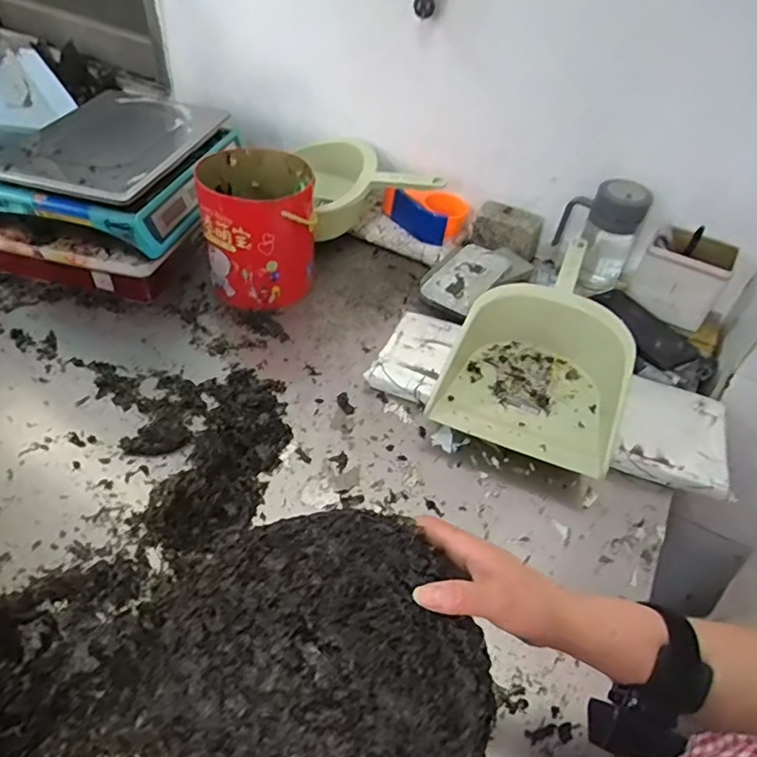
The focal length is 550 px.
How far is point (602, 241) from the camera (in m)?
0.826
